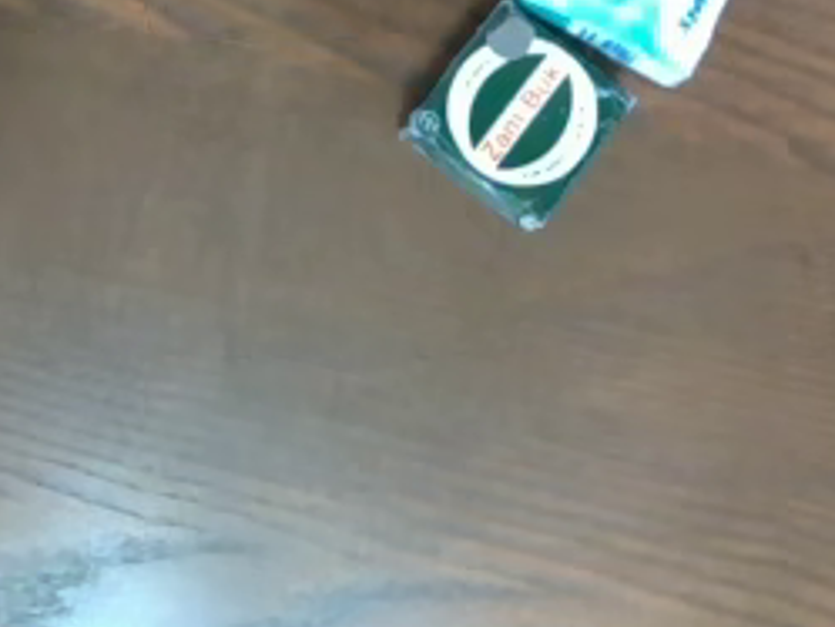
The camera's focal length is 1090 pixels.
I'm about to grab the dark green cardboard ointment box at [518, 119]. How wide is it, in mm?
63 millimetres, roughly.

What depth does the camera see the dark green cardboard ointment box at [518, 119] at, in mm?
Its depth is about 401 millimetres.

